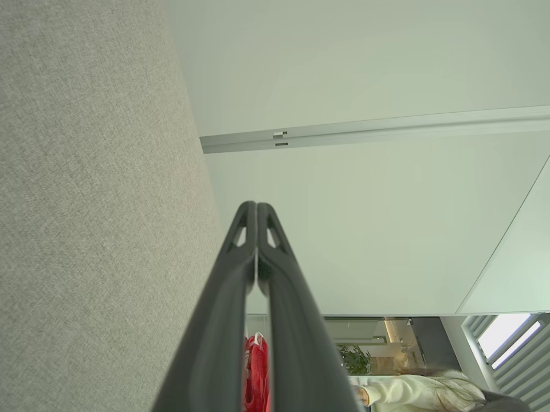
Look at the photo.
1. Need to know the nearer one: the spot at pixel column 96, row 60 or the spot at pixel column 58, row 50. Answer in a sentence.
Pretty sure it's the spot at pixel column 58, row 50.
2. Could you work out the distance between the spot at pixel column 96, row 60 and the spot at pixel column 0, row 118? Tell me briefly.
~8.0 cm
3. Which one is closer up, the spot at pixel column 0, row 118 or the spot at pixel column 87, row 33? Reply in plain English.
The spot at pixel column 0, row 118, by the look of it.
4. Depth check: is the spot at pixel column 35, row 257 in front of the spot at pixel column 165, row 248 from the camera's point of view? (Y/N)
Y
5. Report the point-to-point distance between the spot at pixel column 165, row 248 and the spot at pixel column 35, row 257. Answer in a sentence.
They're about 12.5 cm apart.
